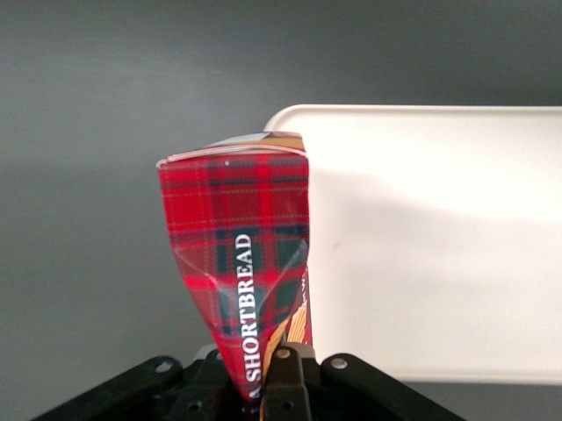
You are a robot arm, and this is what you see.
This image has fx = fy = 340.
(1) Please tell me the depth of the red cookie box at x=241, y=281 as seen from the camera. Measure in inches. Number only.
Solution: 3.8
(2) Estimate how far from the lens the surface at x=259, y=166 is. Measure in inches. Number only.
Solution: 3.8
(3) Estimate depth: the surface at x=435, y=223. Measure in inches. Number only.
Solution: 12.7
(4) Please compute the straight-line distance between the red cookie box at x=241, y=281 and the surface at x=435, y=223. Measure in inches. Number only.
Solution: 10.8
(5) Distance of the surface at x=480, y=220 from the lens? Measure in inches. Number only.
Solution: 12.6
(6) Estimate the camera's range to the surface at x=495, y=248. Measure in inches. Number only.
Solution: 12.8
